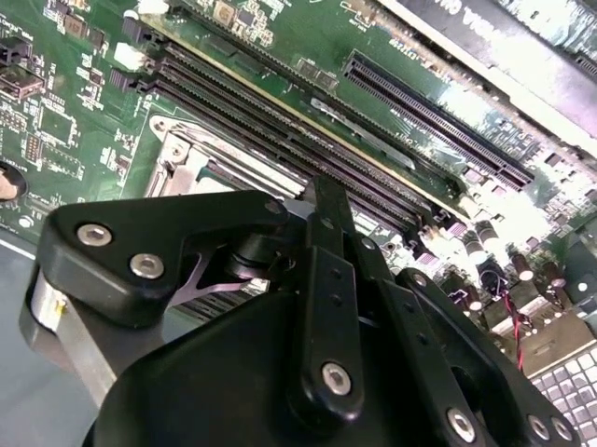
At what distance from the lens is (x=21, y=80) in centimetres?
15.8

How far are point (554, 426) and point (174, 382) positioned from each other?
0.278ft

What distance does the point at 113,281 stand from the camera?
0.223ft

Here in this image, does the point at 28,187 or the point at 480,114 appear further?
the point at 28,187

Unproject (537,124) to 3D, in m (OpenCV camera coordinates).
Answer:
(0.053, -0.021, 0.081)

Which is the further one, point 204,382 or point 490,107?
point 490,107

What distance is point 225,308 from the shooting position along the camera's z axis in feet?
0.735

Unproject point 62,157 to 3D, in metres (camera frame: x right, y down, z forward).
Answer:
(-0.120, -0.032, 0.187)

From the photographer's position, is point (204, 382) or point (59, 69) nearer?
point (204, 382)

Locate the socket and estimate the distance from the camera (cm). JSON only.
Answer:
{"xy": [191, 163], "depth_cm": 17.0}

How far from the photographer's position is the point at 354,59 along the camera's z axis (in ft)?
0.435

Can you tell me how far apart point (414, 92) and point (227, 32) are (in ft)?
0.251

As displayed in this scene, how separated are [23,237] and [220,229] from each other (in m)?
0.194

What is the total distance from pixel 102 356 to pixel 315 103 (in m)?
0.106

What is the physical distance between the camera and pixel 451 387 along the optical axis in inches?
2.93

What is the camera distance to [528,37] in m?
0.072

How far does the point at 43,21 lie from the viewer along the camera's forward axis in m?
0.151

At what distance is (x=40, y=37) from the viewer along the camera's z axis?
155 millimetres
